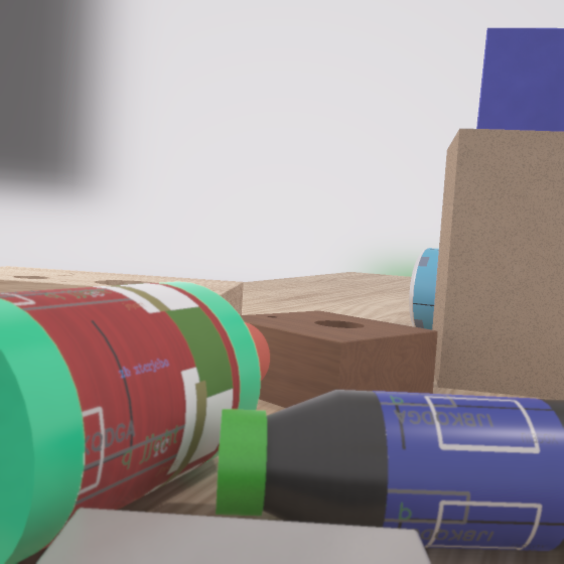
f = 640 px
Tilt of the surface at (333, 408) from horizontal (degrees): 31
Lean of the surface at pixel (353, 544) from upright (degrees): 90
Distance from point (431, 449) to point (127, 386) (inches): 3
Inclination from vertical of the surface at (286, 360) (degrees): 0
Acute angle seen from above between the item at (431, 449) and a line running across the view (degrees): 4
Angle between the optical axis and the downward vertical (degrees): 86
